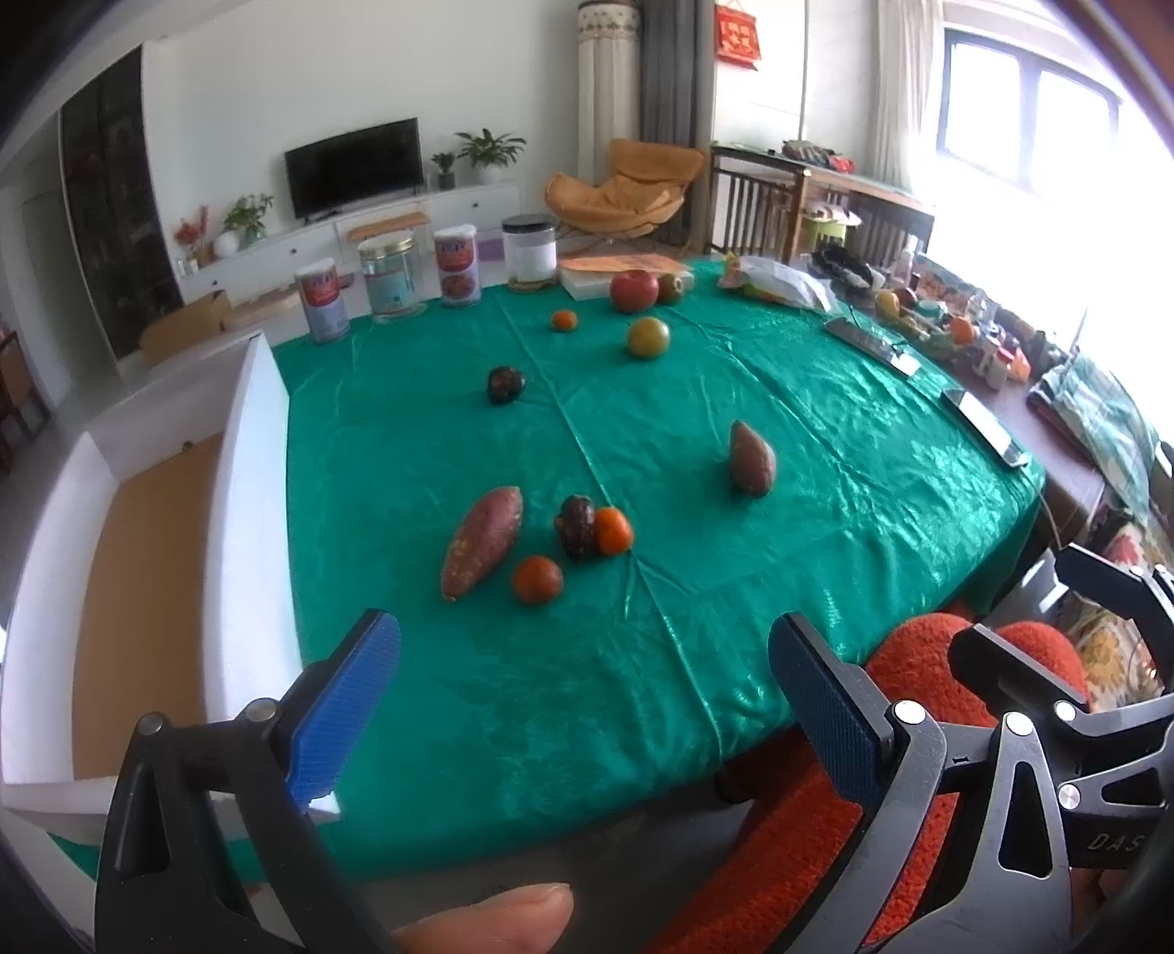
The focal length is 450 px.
Query: If the dark wrinkled fruit at (577, 518) gets picked up only if it is not farther from the camera than the green-yellow fruit at (650, 336), does the dark wrinkled fruit at (577, 518) get picked up?
Result: yes
Query: Towing the green-yellow fruit at (650, 336) and the brownish fruit at (486, 534) away from the lens together, is the green-yellow fruit at (650, 336) the trailing one?
Result: no
